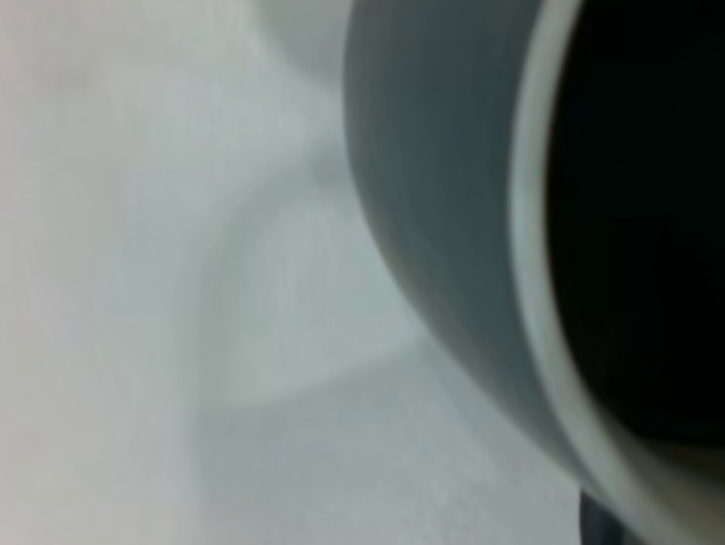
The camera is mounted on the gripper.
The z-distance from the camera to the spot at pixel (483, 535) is 19.2 centimetres.
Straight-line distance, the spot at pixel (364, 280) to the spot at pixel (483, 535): 6.3 centimetres.
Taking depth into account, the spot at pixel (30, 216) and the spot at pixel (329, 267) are 5.5 centimetres apart.
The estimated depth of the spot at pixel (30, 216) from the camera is 16.5 centimetres.
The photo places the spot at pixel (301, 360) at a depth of 17.8 centimetres.
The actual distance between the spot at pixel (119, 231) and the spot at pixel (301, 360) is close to 4.2 centimetres.
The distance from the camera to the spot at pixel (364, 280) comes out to 17.5 centimetres.
